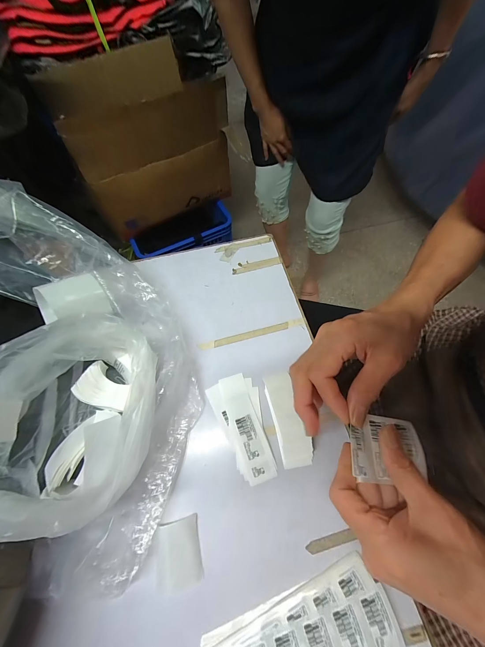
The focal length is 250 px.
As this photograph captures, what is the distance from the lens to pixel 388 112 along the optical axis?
596 millimetres

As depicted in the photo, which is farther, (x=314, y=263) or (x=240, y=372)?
(x=314, y=263)

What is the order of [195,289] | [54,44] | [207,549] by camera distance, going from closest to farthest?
[207,549]
[195,289]
[54,44]

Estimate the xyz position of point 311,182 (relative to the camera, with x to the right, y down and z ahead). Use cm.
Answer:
(19.7, -40.5, 72.1)

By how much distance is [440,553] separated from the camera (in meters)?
0.146

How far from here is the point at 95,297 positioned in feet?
0.929

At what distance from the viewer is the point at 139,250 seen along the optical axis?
1.052 metres

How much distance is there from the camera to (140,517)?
9.20 inches

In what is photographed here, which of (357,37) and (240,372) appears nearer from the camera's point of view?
(240,372)

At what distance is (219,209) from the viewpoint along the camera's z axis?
1.072 metres

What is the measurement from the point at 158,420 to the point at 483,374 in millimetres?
366

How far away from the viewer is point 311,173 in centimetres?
69.2

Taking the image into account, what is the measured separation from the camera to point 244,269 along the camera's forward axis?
373 millimetres

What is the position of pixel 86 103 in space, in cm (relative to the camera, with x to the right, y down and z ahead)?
(-52.0, -73.1, 83.5)

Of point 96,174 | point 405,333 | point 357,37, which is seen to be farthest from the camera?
point 96,174

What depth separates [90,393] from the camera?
25.0cm

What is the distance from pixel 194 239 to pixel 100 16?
0.802m

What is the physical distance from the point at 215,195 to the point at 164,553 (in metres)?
1.089

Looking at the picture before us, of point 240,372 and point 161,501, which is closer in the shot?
point 161,501

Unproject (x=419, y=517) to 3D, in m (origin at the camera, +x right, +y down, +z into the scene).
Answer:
(0.114, 0.124, 0.161)

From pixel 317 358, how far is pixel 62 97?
118.3 cm

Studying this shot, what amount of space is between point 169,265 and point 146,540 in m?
0.321

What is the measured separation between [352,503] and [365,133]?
780 millimetres
